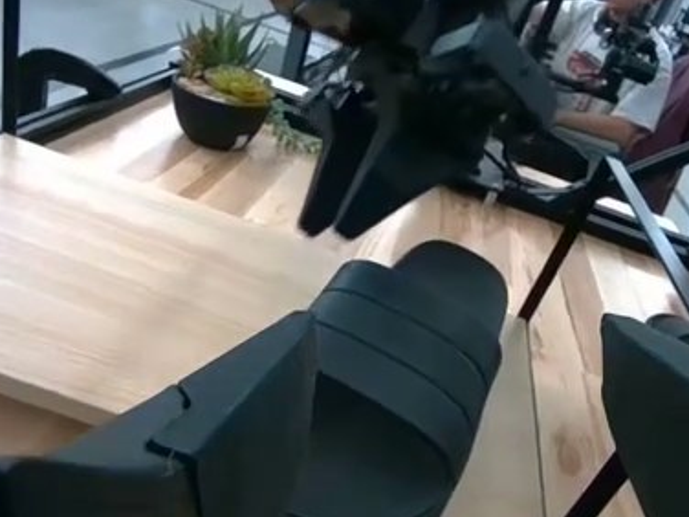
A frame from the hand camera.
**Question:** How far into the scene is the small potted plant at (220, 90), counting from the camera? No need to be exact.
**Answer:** 60 centimeters

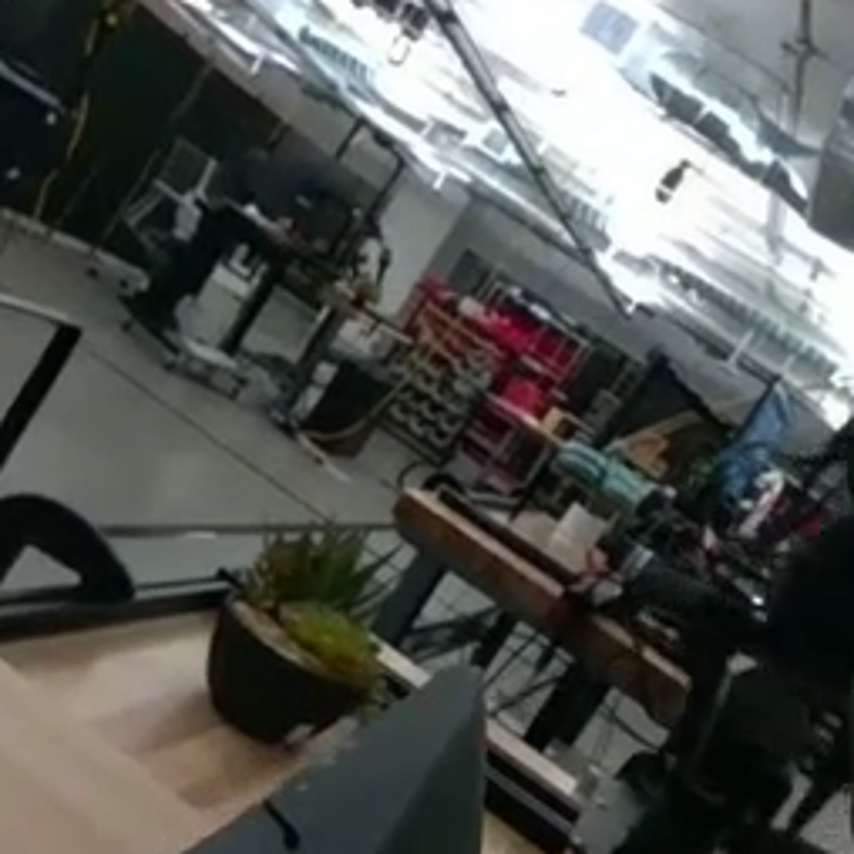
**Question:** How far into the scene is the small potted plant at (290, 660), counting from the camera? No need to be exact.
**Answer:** 63 centimeters

